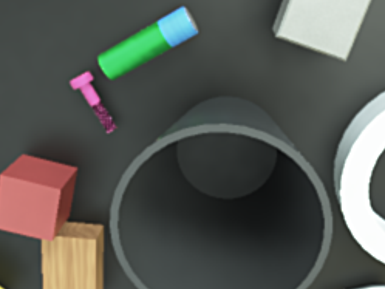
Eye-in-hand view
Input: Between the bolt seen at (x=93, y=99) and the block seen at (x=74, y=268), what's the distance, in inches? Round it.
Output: Looks like 4in.
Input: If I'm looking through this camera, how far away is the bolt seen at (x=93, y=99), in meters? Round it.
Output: Its depth is about 0.29m.
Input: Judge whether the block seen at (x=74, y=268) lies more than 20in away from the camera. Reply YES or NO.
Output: NO
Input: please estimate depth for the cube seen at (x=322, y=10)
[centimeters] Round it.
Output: 24cm from the camera.
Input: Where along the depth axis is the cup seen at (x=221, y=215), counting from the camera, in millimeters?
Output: Roughly 291mm.
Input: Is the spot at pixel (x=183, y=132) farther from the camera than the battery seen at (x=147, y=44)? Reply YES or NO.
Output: NO
